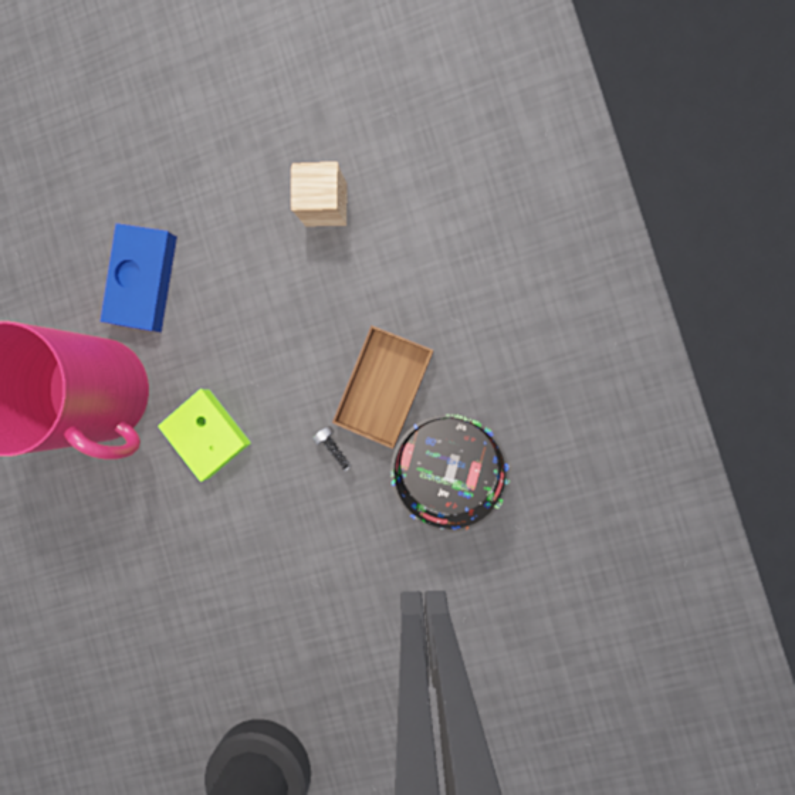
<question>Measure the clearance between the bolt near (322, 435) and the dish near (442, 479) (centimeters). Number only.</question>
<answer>3.8</answer>
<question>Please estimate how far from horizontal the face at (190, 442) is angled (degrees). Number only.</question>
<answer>0</answer>
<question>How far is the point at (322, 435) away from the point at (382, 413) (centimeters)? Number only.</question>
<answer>5.3</answer>
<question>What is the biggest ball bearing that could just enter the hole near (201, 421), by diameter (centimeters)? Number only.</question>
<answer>1.0</answer>
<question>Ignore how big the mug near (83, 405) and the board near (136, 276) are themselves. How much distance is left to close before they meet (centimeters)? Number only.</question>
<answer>1.4</answer>
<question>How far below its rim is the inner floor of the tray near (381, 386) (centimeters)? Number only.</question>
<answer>1.4</answer>
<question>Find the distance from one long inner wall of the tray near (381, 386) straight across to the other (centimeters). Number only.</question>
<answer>5.2</answer>
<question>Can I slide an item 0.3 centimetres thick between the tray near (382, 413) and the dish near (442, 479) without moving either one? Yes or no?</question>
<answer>yes</answer>
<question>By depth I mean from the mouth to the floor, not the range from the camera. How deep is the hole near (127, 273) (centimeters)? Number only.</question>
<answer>0.6</answer>
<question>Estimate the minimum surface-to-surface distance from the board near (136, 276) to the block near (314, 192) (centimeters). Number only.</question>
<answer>11.9</answer>
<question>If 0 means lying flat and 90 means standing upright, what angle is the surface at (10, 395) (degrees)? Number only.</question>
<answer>89</answer>
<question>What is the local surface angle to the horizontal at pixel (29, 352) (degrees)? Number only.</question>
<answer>89</answer>
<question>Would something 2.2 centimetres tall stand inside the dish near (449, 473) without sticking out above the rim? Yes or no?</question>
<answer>yes</answer>
